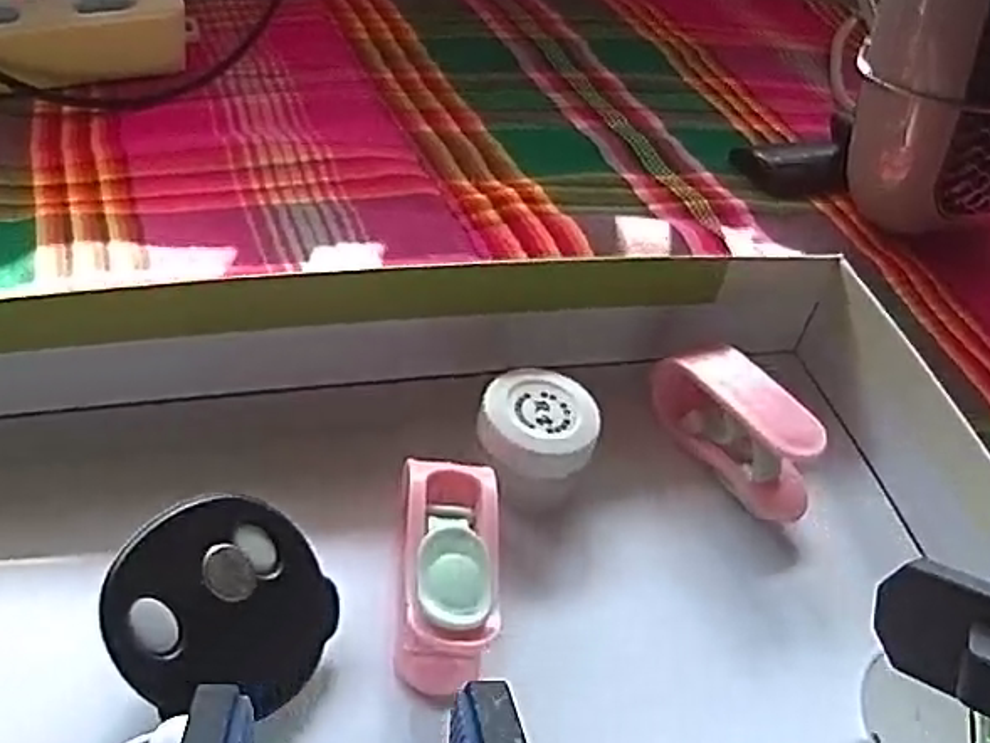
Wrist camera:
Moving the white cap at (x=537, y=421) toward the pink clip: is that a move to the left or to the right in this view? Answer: right
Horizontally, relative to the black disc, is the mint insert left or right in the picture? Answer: right
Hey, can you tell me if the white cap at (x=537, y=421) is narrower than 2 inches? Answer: yes
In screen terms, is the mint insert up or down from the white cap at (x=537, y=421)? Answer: down
